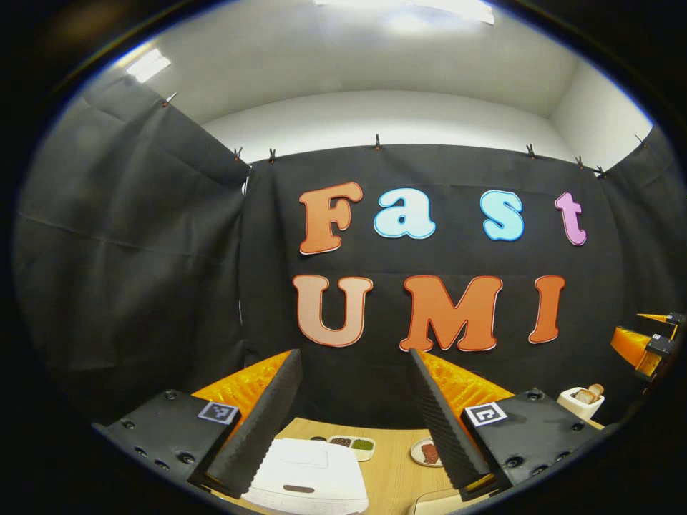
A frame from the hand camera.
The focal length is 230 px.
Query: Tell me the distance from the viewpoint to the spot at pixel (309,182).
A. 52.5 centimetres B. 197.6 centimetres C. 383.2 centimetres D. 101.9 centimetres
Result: D
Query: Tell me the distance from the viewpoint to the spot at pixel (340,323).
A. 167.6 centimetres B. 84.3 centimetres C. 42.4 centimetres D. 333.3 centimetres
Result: B
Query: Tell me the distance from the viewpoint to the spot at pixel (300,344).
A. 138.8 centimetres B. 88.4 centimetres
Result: B
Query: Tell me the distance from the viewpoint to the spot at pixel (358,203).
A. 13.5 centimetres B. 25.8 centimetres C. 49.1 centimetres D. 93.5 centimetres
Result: D
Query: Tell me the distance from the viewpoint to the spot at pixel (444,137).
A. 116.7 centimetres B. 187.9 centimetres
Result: A
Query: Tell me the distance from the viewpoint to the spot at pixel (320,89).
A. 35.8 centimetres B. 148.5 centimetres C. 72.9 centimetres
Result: B
